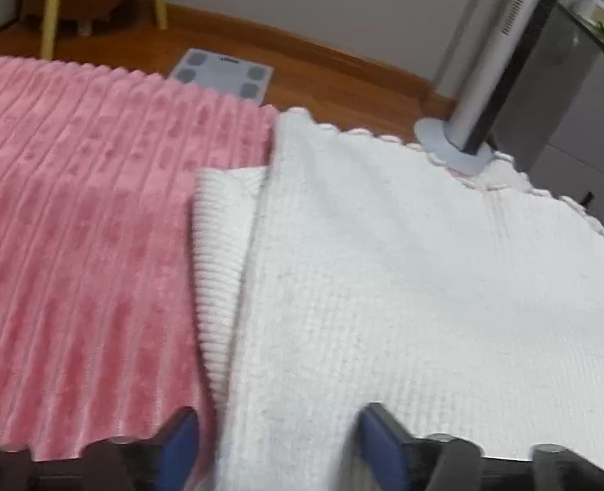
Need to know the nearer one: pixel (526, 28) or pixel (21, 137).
pixel (21, 137)
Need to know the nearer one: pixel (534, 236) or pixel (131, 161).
pixel (131, 161)
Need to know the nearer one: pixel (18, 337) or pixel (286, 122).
pixel (18, 337)
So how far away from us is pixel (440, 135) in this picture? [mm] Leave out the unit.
1421
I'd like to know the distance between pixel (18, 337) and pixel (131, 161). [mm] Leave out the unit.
105
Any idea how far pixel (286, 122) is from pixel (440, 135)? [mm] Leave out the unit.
1247
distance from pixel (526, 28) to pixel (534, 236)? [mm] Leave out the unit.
1093
